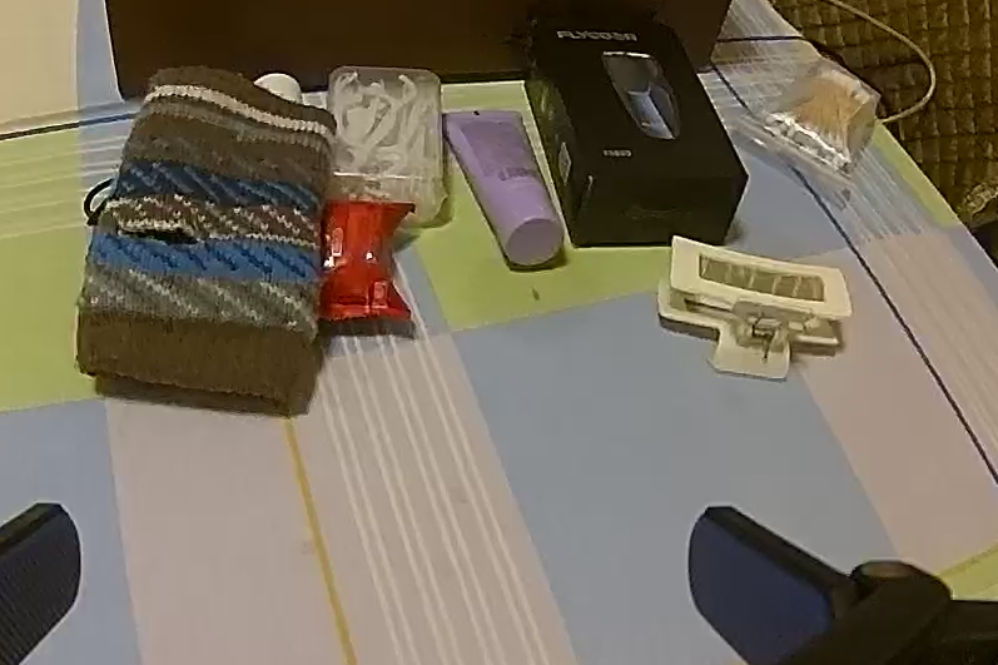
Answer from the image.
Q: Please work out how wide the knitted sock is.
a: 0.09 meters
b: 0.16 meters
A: a
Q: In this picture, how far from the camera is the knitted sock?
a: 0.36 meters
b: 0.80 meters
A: a
